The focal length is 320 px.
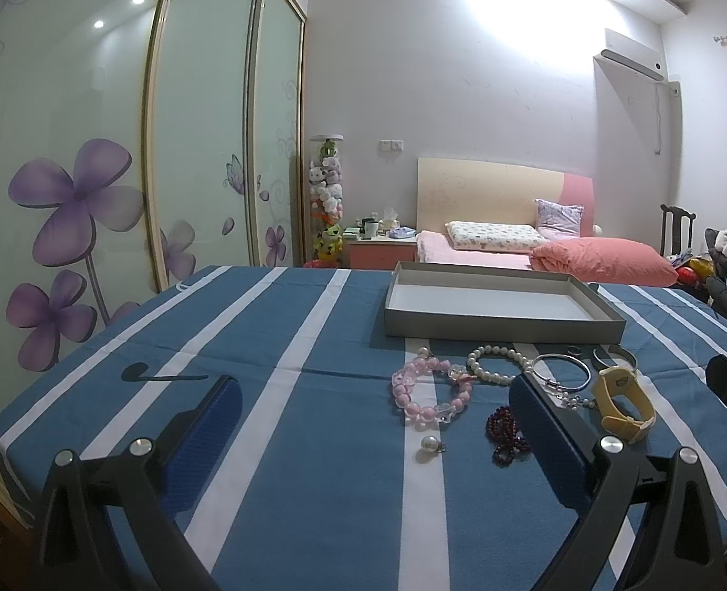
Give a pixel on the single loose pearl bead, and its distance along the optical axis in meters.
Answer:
[430, 444], 0.215 meters

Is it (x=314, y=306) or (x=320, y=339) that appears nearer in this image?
(x=320, y=339)

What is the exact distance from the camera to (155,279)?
87.5 cm

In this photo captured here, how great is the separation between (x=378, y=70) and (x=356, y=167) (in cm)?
79.9

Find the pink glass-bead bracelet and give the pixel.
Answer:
(431, 393)

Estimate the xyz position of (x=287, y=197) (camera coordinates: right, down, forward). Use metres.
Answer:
(-0.526, -0.666, 2.105)

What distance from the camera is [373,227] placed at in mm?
2211

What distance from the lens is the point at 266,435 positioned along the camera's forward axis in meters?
0.231

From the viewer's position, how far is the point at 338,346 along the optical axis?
36.2 cm

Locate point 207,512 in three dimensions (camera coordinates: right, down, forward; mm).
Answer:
(-103, 141, 157)

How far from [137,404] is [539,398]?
0.324 m

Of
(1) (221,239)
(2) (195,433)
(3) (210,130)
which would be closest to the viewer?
(2) (195,433)

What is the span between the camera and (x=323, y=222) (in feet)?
7.412

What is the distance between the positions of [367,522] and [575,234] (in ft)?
8.262

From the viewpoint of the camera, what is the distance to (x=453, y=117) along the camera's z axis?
81.27 inches

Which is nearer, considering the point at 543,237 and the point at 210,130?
the point at 210,130

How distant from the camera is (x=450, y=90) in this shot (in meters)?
1.986

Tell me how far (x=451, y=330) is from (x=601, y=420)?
0.198 metres

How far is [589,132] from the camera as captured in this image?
191.2 centimetres

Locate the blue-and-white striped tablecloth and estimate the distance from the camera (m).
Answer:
[284, 472], 0.199 m
